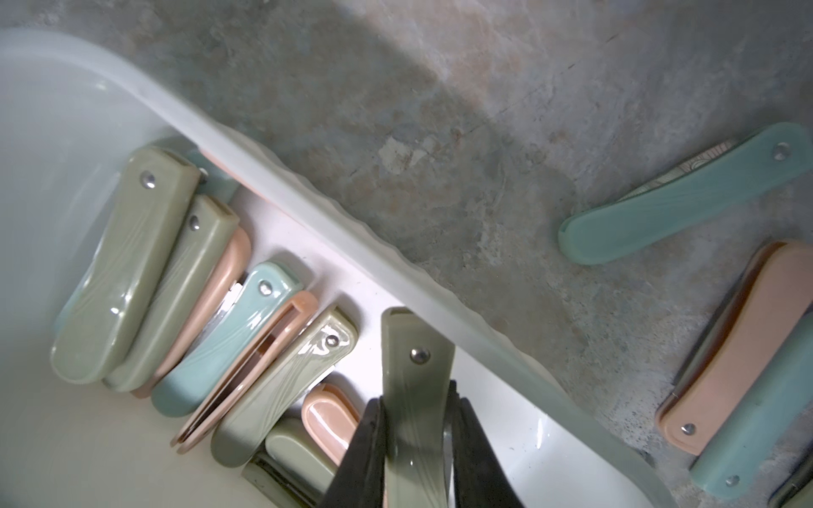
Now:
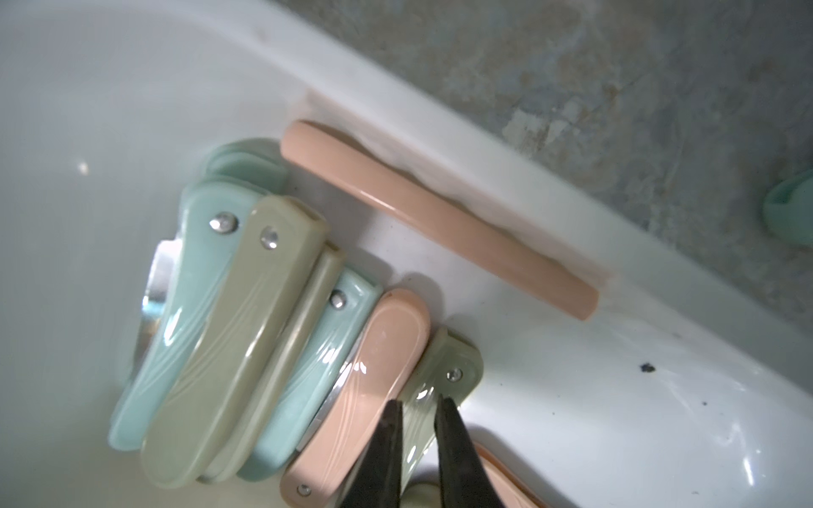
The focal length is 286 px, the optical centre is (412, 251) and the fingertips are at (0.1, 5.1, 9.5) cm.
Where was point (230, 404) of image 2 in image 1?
[126, 320]
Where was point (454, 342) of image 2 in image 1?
[336, 315]
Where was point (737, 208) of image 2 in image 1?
[542, 231]
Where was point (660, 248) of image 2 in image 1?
[489, 254]
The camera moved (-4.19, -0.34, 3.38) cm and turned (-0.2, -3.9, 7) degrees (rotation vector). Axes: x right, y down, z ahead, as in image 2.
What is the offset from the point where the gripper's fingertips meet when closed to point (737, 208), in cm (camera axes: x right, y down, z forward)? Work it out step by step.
In image 1: (542, 231)
Lens distortion: small
With the camera's turn undone = (542, 231) rotated by (0.2, 3.9, -7) degrees = (563, 212)
Shift in x = 563 - 737 = -174 px
Pixels from centre = 563 - 412 = 151 px
Depth = (focal length * move right - pixels from centre * move ahead) / shift = (286 * (-4.19) - 151 * 3.38) / (-174) = (-1198.34 - 510.38) / (-174) = -1708.72 / (-174) = 9.8 cm
Right of the camera = (x - centre x) * depth / focal length = (737 - 412) * 9.8 / 286 = 11.1 cm
Down from the camera = (y - centre y) * depth / focal length = (208 - 251) * 9.8 / 286 = -1.5 cm
From the fingertips = (right, down, depth) - fingertips = (11.1, -1.5, 9.8) - (0.1, 5.1, 9.5) = (11.0, -6.6, 0.3) cm
Would the fingertips close on that exact spot? no
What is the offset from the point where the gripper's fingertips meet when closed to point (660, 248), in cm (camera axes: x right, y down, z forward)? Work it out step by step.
In image 1: (489, 254)
Lens distortion: small
With the camera's turn undone = (489, 254) rotated by (0.2, 3.9, -7) degrees = (510, 242)
Shift in x = 510 - 660 = -150 px
Pixels from centre = 510 - 412 = 98 px
Depth = (focal length * move right - pixels from centre * move ahead) / shift = (286 * (-4.19) - 98 * 3.38) / (-150) = (-1198.34 - 331.24) / (-150) = -1529.58 / (-150) = 10.2 cm
Right of the camera = (x - centre x) * depth / focal length = (660 - 412) * 10.2 / 286 = 8.8 cm
Down from the camera = (y - centre y) * depth / focal length = (248 - 251) * 10.2 / 286 = -0.1 cm
From the fingertips = (right, down, depth) - fingertips = (8.8, -0.1, 10.2) - (0.1, 5.1, 9.5) = (8.7, -5.2, 0.7) cm
Would the fingertips close on that exact spot? no
